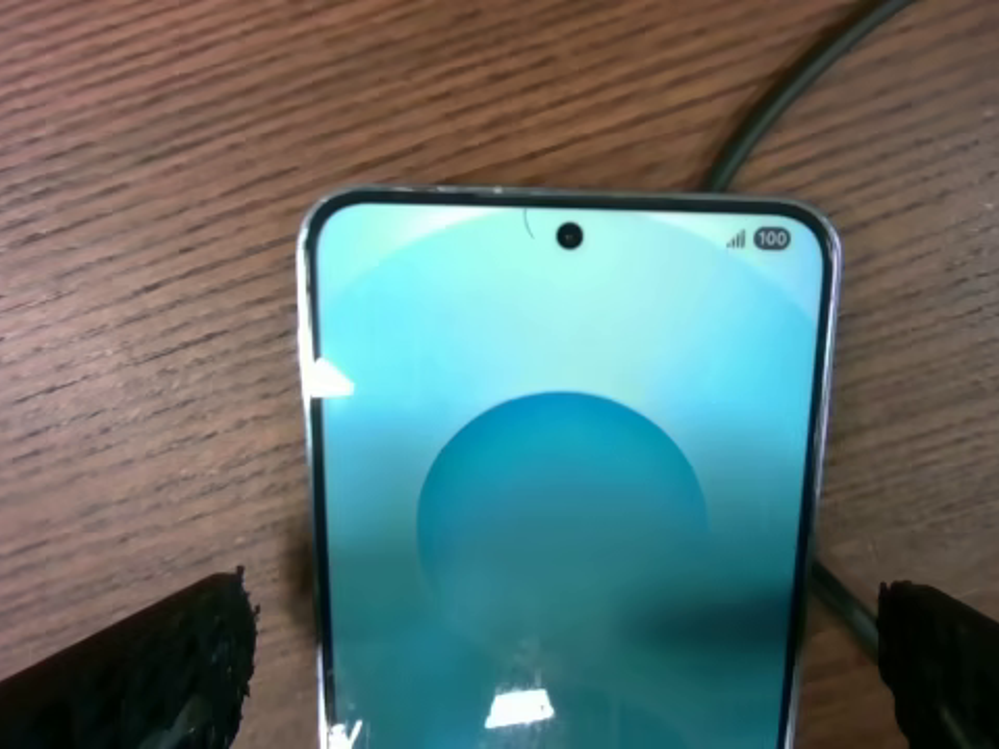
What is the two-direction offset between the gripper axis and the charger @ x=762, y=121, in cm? right: 2.8, up: 6.2
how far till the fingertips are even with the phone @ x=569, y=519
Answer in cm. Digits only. 0.5
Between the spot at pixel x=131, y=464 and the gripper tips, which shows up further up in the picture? the spot at pixel x=131, y=464
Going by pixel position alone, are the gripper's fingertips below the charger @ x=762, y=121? yes
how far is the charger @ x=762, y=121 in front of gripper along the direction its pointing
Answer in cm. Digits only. 3.4
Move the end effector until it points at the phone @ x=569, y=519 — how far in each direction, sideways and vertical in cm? left: 0.1, up: 1.3
